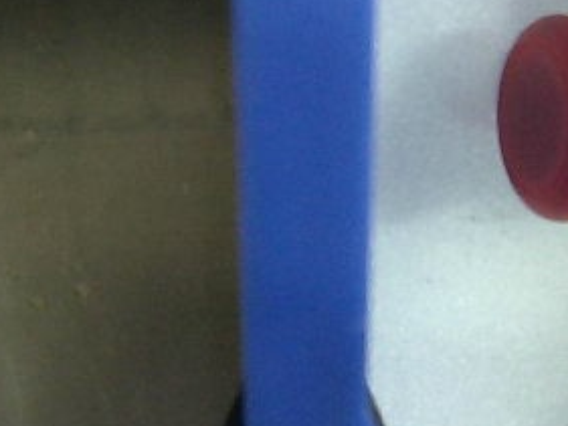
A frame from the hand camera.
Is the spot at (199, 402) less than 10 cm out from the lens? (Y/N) N
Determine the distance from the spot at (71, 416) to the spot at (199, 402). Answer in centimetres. Looks like 3.9 cm.
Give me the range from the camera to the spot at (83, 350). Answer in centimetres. The spot at (83, 350) sits about 28.2 cm away.
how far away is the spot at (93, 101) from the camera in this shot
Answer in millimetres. Depth: 252 mm.
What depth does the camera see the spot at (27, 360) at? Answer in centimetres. That's 28.1 cm.
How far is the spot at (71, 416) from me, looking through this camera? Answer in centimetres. 29.1 cm from the camera.
